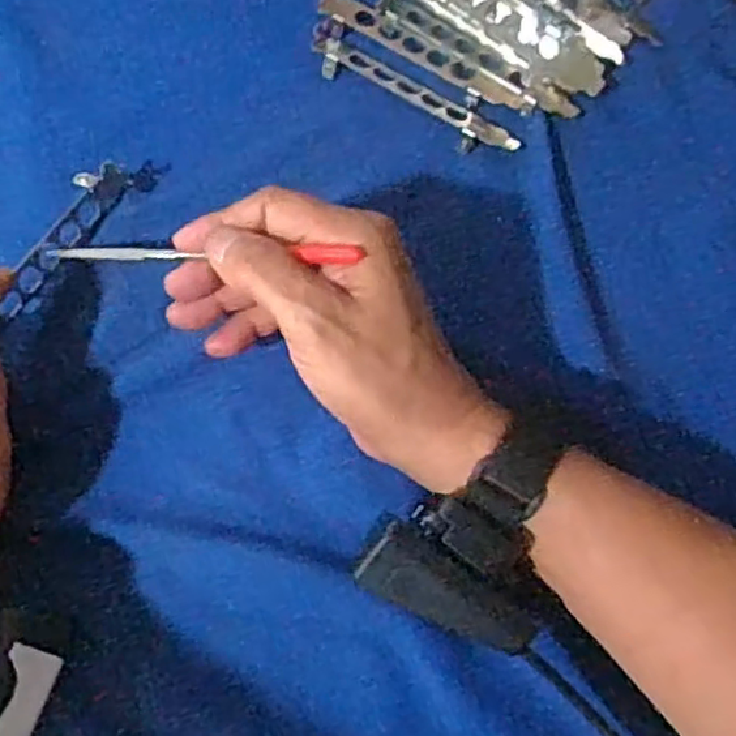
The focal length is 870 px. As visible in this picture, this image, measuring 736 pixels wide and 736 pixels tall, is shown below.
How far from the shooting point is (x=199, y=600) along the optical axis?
0.378 m

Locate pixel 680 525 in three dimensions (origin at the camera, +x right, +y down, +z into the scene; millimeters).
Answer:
(118, 59, 331)

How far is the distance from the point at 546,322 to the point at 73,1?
31.5 centimetres

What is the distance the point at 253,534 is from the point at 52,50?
28.9 cm

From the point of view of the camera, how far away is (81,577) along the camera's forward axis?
374 millimetres

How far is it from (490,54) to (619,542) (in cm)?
27.3

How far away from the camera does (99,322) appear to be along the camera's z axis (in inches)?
16.40

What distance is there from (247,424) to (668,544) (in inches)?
7.38

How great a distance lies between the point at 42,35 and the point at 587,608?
1.330ft

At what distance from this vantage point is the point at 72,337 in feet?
1.351

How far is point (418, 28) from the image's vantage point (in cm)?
46.8

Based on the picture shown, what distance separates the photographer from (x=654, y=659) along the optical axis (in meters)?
0.331

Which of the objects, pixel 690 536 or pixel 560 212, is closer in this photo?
pixel 690 536

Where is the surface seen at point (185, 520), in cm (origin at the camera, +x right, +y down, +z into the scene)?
(-8.2, 6.8, 38.8)

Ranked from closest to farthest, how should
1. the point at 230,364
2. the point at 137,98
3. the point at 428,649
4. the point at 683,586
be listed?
the point at 683,586 < the point at 428,649 < the point at 230,364 < the point at 137,98

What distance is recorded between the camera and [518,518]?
0.333 m

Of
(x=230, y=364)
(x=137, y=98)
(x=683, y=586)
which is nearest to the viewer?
(x=683, y=586)

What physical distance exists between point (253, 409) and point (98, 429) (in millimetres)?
72

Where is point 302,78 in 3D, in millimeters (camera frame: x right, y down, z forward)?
(-35, -153, 461)

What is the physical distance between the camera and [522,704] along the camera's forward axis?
35.4 cm

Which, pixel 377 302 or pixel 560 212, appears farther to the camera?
pixel 560 212

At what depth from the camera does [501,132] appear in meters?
0.450
